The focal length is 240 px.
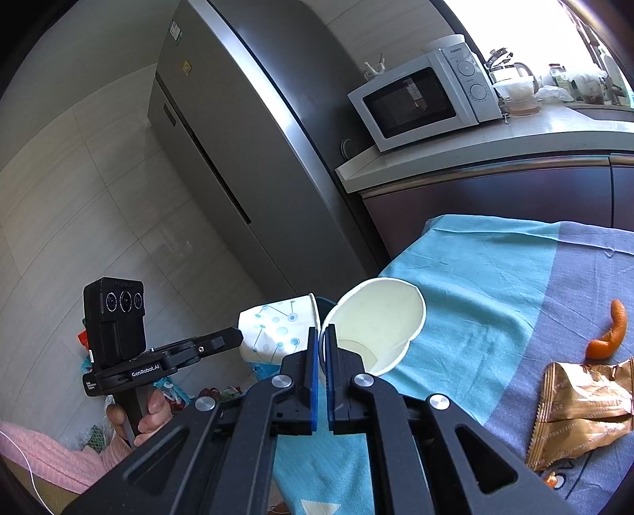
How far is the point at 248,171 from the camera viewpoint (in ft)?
2.571

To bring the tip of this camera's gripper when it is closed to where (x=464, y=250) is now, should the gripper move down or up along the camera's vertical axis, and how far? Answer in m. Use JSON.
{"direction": "up", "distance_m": 0.070}

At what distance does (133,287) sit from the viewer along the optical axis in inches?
8.30

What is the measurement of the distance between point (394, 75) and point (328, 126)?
281 mm

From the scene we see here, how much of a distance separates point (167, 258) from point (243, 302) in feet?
1.820

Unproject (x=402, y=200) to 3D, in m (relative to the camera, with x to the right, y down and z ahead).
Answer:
(0.225, -0.199, 0.610)

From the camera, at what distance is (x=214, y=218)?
4.108 feet

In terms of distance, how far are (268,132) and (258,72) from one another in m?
0.208

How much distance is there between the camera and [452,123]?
0.515 m

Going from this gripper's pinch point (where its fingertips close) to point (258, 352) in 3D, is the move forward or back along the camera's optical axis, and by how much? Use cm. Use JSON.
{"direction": "forward", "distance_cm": 7.3}

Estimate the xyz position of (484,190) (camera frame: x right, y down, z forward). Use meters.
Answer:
(0.374, -0.189, 0.434)

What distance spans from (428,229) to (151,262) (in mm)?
1353

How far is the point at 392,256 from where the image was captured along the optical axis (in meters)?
0.778

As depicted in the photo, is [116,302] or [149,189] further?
[149,189]

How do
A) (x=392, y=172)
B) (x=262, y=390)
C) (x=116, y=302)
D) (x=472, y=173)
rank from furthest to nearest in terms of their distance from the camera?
(x=392, y=172)
(x=472, y=173)
(x=116, y=302)
(x=262, y=390)

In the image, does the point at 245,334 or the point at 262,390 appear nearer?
the point at 262,390

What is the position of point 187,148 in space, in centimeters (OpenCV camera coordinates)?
(-63.2, -60.7, 93.2)

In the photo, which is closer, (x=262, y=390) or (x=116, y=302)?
(x=262, y=390)

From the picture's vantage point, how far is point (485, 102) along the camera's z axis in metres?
0.415

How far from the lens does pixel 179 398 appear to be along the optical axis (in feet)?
3.440

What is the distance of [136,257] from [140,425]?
1265mm

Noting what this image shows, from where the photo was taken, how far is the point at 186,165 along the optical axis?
1.060 metres

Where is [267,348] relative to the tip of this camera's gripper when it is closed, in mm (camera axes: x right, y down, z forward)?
(-46, 28, 72)

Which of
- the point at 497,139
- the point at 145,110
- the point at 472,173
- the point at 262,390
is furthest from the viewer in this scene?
the point at 145,110

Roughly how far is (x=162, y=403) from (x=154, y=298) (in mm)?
1231

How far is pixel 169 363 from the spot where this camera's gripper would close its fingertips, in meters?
0.127

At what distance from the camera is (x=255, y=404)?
6.6cm
